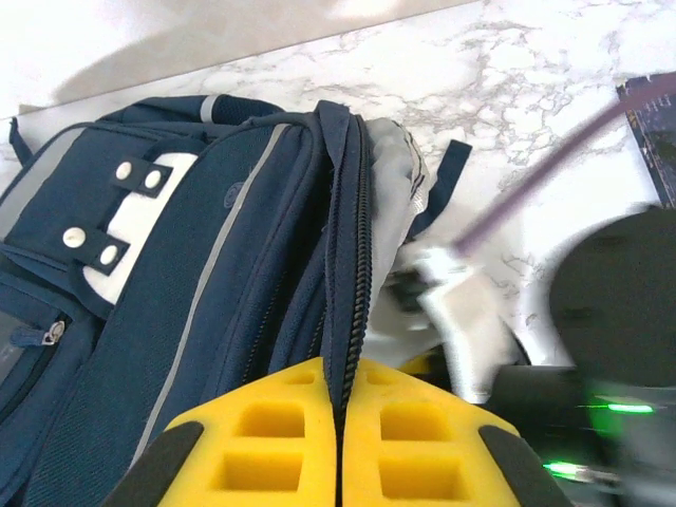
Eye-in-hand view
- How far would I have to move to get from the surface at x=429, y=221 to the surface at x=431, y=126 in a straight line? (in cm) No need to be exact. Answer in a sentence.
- The distance of the surface at x=429, y=221 from the surface at x=431, y=126 is about 12 centimeters.
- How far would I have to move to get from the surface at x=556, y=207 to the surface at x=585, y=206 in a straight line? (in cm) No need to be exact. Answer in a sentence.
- The distance of the surface at x=556, y=207 from the surface at x=585, y=206 is about 3 centimeters.
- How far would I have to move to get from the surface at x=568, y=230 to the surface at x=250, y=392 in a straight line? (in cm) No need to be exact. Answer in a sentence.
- The distance of the surface at x=568, y=230 from the surface at x=250, y=392 is about 41 centimeters.
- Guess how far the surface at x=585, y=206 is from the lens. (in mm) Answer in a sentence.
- Relative to the camera, the surface at x=585, y=206 sits at a depth of 415 millimeters.
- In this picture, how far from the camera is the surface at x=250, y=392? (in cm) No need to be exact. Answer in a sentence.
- The depth of the surface at x=250, y=392 is 7 centimeters.
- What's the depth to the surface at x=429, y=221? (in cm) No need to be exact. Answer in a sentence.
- The surface at x=429, y=221 sits 40 centimeters from the camera.
